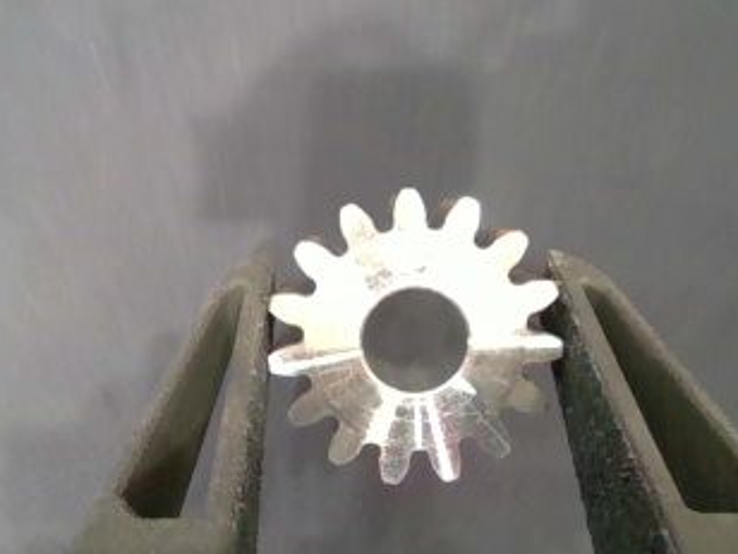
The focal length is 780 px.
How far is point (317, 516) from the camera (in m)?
0.19
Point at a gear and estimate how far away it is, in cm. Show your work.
Location: (415, 255)
Edges: (414, 193), (414, 452)
Size in the image = 452 - 193 = 259 px
True size ≈ 3.5 cm
Distance = focal length × true size / size in the image = 780 × 3.5 / 259 = 10.5 cm
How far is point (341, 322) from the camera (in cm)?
10.5
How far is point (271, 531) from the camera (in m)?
0.19
